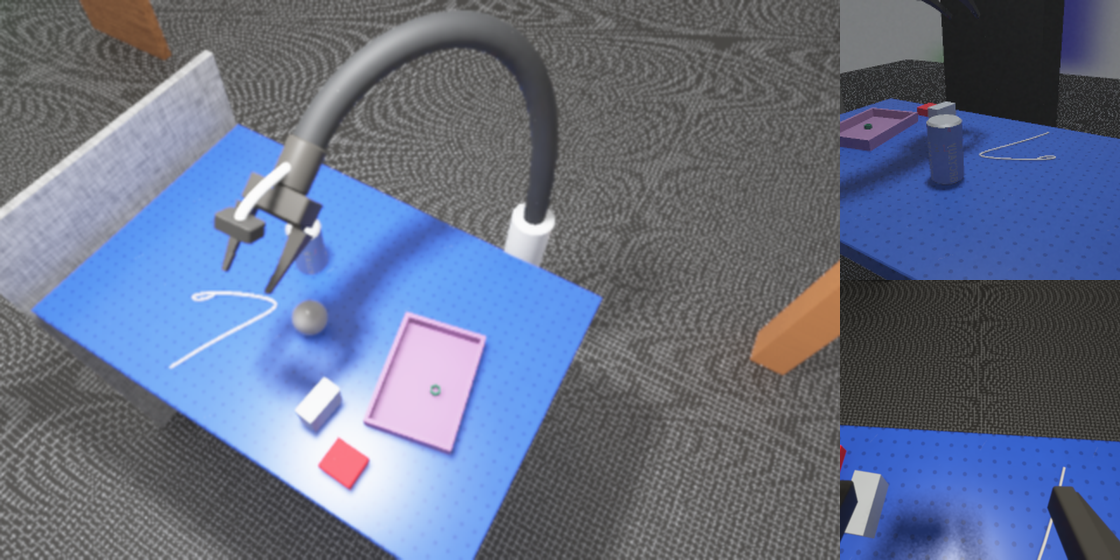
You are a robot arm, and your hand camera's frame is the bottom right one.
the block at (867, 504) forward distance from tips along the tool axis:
0.154 meters
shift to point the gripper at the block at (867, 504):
left by 0.104 meters, down by 0.177 meters
